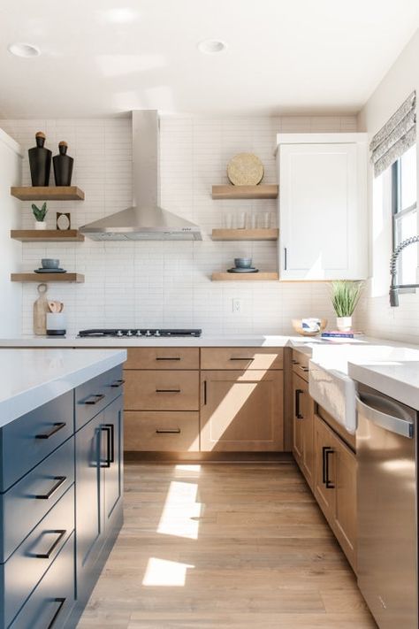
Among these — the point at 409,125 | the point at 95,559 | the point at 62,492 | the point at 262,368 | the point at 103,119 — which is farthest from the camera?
the point at 103,119

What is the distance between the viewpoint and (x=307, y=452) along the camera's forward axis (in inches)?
114

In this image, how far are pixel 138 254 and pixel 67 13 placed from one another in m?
1.81

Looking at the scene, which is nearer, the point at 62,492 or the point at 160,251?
the point at 62,492

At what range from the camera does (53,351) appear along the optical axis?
7.12 ft

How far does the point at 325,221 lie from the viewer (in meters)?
3.78

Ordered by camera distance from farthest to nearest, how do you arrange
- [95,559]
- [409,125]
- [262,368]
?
1. [262,368]
2. [409,125]
3. [95,559]

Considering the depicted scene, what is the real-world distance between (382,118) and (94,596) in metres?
3.26

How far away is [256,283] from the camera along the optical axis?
13.5ft

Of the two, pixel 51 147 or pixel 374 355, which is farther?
pixel 51 147

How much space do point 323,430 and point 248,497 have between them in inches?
30.7

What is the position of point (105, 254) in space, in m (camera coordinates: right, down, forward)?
(-0.84, -0.49, 4.14)

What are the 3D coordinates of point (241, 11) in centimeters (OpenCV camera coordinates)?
(17, -160, 271)

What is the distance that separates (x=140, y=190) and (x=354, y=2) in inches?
76.8

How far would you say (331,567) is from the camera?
6.83 feet

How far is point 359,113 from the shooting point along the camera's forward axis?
158 inches

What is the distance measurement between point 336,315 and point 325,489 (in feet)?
6.19

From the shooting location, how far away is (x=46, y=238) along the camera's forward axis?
3.98 metres

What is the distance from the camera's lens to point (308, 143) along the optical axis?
12.4 ft

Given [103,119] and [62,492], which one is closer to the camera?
[62,492]

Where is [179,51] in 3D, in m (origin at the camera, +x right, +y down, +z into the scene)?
(-0.19, -1.60, 3.12)

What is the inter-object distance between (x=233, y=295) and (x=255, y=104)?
1460 millimetres

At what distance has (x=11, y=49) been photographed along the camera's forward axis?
10.1 ft
